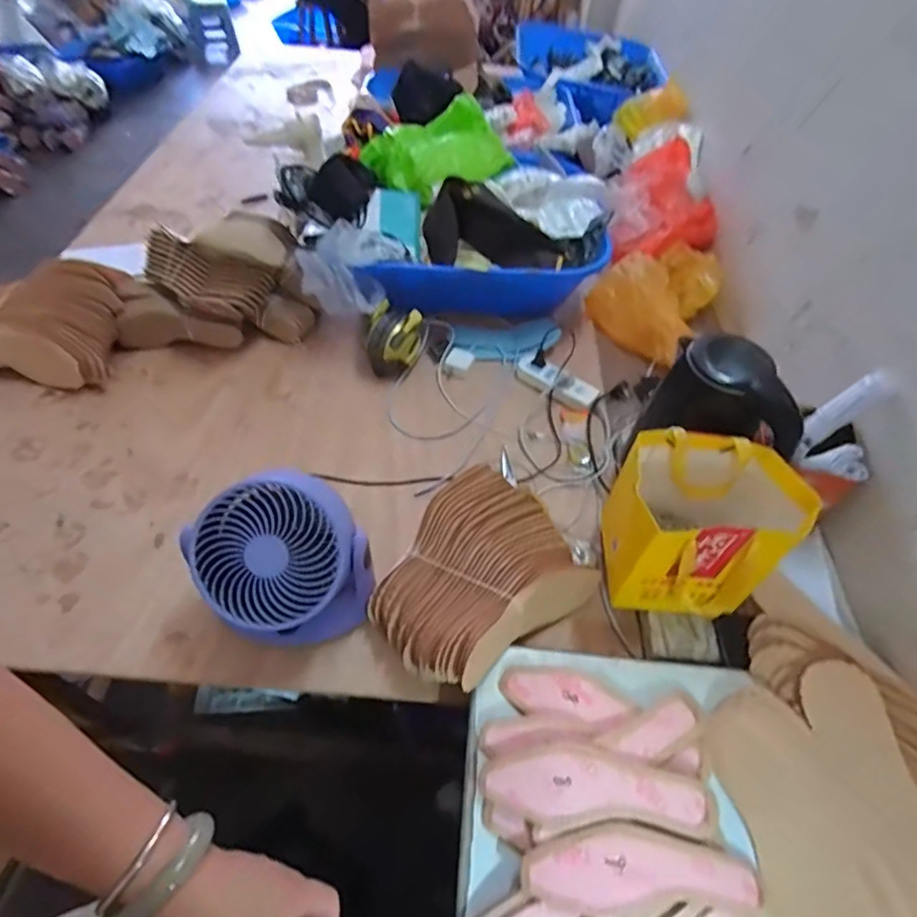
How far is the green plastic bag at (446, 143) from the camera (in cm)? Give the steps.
Opposite edges: (379, 182), (492, 128)
Real span ~ 27.7 cm
Span in the image = sqrt((492 - 379)**2 + (182 - 128)**2) = 125 px
Focal length ~ 550 px
Distance from the camera = focal length * real span / span in the image = 550 * 27.7 / 125 = 121.9 cm
